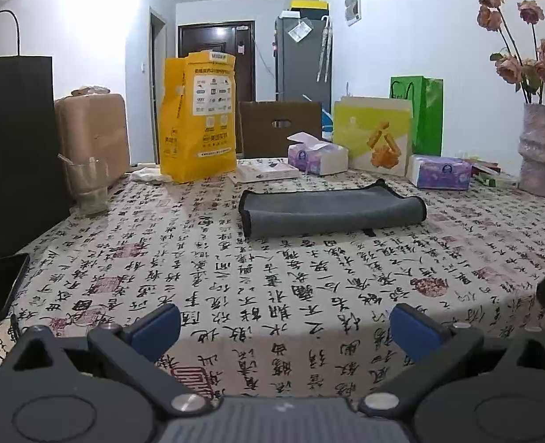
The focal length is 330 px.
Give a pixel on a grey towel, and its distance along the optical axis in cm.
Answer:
[333, 211], 52.3 cm

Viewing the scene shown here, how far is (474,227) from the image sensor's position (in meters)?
0.49

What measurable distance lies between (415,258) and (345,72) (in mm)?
2776

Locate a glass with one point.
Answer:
[87, 186]

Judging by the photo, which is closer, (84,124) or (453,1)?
(84,124)

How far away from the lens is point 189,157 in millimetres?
753

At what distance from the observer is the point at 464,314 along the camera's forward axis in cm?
29.4

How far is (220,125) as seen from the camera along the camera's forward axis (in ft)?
2.55

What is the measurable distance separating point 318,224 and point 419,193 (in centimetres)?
32.7

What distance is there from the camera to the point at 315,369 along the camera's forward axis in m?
0.29

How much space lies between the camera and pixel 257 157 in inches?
61.86

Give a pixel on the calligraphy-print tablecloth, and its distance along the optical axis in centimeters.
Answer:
(288,284), 35.9 centimeters

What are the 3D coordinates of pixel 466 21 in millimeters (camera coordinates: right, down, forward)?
(770, -815, 982)

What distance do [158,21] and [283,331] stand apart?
14.951ft

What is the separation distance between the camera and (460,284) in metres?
0.34

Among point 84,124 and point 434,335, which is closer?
point 434,335

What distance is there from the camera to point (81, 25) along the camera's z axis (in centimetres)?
236.2

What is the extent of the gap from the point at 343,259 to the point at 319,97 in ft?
10.65

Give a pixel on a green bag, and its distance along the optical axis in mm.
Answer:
(418, 114), 802 mm

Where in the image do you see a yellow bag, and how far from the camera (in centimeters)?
(198, 116), 72.5 centimeters

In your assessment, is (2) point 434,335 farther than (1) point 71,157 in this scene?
No

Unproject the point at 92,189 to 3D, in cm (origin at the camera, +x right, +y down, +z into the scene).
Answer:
(-35.4, -6.2, 57.8)
